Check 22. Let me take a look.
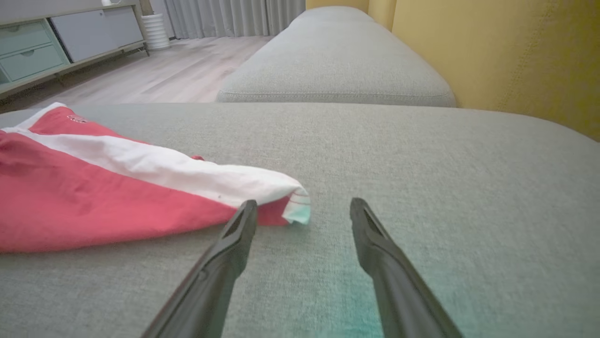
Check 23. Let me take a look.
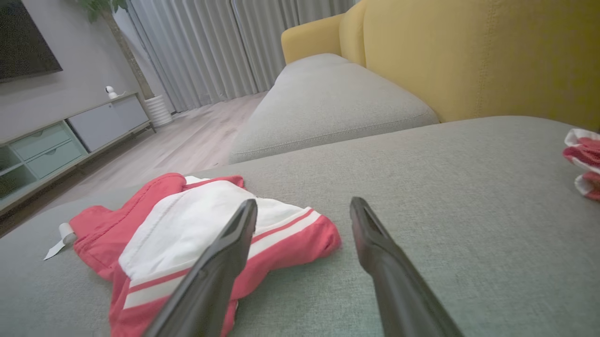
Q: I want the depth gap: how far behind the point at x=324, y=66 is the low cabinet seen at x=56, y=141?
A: Roughly 33.8 centimetres.
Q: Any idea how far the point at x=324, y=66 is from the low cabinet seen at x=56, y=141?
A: Roughly 208.7 centimetres.
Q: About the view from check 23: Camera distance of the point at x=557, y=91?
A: Roughly 41.1 centimetres.
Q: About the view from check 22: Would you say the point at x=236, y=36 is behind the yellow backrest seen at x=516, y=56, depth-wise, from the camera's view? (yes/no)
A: Yes.
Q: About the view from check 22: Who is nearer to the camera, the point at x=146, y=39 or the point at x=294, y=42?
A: The point at x=294, y=42.
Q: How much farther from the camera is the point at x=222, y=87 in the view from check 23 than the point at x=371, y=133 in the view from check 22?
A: 328.5 centimetres.
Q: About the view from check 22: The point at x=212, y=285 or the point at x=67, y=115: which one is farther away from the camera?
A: The point at x=67, y=115.
